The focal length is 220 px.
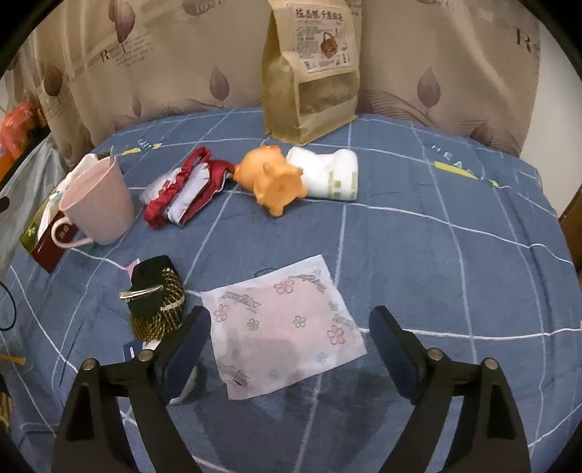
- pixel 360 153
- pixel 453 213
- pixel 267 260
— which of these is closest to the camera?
pixel 267 260

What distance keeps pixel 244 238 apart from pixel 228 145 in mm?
193

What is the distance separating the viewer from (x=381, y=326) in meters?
0.093

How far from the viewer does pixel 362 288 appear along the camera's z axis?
165mm

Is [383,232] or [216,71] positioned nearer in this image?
[383,232]

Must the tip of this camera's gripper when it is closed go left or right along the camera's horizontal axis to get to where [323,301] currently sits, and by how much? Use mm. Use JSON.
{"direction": "right", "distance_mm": 22}

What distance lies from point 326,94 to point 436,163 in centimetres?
19.2

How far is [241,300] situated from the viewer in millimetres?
145

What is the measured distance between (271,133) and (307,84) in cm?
10.3

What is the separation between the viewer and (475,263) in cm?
16.8

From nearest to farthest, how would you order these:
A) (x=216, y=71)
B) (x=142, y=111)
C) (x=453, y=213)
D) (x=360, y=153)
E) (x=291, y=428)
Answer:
(x=291, y=428) → (x=453, y=213) → (x=360, y=153) → (x=216, y=71) → (x=142, y=111)

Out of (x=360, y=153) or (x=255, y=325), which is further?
(x=360, y=153)

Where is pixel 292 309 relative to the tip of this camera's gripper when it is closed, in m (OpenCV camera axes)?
(0.001, 0.004, 0.012)

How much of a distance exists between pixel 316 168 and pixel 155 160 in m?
0.288

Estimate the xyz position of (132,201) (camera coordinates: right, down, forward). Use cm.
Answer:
(-20.6, -5.9, 23.5)

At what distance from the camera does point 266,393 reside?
12.2 cm

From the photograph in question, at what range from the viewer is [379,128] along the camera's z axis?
0.329 meters

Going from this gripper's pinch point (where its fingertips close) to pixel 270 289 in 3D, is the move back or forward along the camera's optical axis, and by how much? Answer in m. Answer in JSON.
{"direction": "forward", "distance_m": 0.019}

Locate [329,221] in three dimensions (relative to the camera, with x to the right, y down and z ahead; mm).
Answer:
(37, -24, 208)

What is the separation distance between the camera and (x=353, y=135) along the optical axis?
12.29 inches

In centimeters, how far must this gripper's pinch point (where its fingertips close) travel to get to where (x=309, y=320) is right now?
1.9

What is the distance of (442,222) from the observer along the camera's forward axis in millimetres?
201

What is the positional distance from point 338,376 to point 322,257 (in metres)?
0.096

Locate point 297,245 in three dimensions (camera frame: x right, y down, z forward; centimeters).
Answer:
(0.7, -0.1, 19.4)

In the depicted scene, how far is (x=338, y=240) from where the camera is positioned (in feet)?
0.637

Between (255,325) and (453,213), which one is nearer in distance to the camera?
(255,325)

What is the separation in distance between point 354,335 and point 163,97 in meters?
0.641
